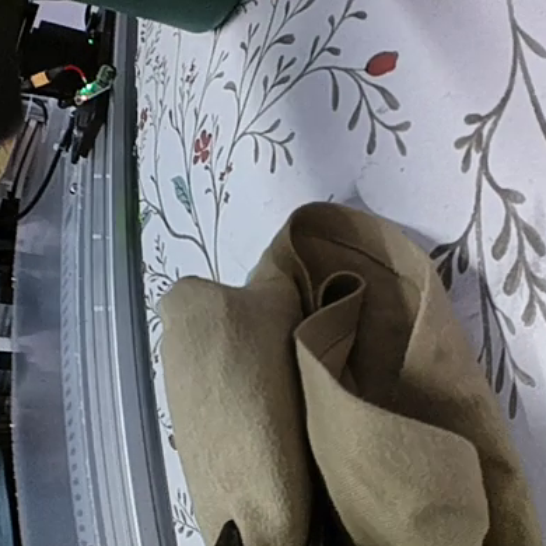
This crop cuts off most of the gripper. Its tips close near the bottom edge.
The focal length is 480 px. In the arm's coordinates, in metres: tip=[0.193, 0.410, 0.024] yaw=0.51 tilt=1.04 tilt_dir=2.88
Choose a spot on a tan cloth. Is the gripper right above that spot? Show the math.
Tan cloth: at (308, 391)
Going straight down, the gripper lands at: (349, 518)
Error right in the image ≈ 0.015 m (measured in the arm's xy plane; from this camera angle, the point appears left of the landing spot)
Error up in the image ≈ 0.033 m
Image right, in the arm's axes = (cos(yaw), sin(yaw)) = (cos(0.51), sin(0.51)) = (0.873, 0.488)
Image up, in the arm's axes = (-sin(yaw), cos(yaw)) = (-0.488, 0.873)
Move = error right · image right + error up · image up = 0.015 · (0.873, 0.488) + 0.033 · (-0.488, 0.873) = (-0.003, 0.036) m
Goal = tip + move = (0.193, 0.410) + (-0.003, 0.036) = (0.190, 0.446) m
Length of the move = √((-0.003)² + 0.036²) = 0.036 m
Lined up (within 0.02 m)? 0.036 ≥ 0.02, so no
